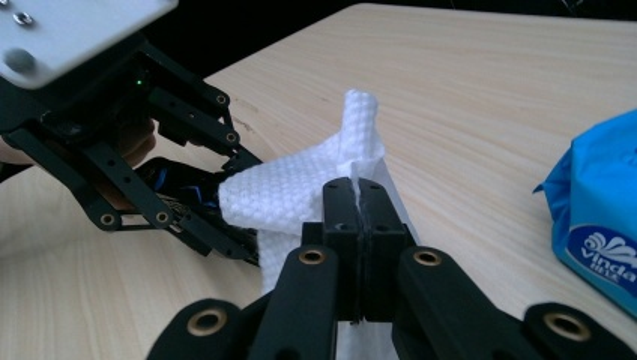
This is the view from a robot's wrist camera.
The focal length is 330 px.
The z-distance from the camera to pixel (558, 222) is 16 cm.
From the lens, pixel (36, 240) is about 29 cm away.
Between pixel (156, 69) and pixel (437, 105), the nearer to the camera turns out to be pixel (156, 69).
